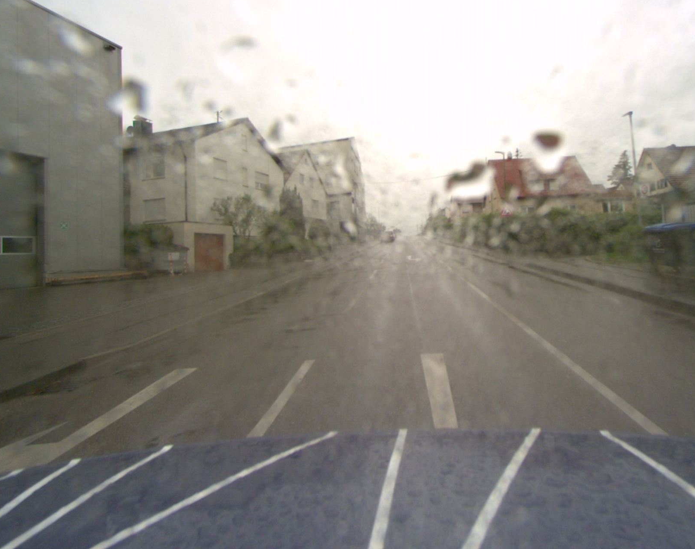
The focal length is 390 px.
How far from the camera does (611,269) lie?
11738 millimetres

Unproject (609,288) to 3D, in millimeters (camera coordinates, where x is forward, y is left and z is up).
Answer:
(8764, -6387, -362)

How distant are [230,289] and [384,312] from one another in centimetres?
695

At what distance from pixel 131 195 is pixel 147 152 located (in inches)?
120

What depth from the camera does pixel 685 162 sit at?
39.2m

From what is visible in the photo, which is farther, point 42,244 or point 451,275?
point 42,244

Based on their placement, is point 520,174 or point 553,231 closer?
point 553,231

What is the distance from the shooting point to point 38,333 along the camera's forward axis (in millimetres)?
8269

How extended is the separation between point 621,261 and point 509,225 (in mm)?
9955

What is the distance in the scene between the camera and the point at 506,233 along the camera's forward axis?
22.8m

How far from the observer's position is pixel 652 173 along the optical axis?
136 ft

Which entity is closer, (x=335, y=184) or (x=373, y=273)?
(x=373, y=273)

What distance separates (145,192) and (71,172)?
10.0 m

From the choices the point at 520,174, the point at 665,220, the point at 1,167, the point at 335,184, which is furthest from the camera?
the point at 335,184

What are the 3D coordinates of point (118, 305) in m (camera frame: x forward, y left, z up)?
(11.31, 5.76, -0.71)

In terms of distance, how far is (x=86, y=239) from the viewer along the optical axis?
60.1ft

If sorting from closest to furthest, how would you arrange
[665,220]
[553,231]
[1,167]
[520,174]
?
[665,220] < [1,167] < [553,231] < [520,174]

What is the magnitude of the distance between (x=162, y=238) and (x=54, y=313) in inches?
461

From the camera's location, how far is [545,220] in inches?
803

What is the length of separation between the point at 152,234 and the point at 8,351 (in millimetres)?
14803

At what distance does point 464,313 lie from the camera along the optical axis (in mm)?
7647

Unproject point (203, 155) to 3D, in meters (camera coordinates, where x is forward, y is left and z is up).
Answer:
(26.35, 9.01, 7.76)

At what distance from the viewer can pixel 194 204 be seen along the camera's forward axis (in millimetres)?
25990
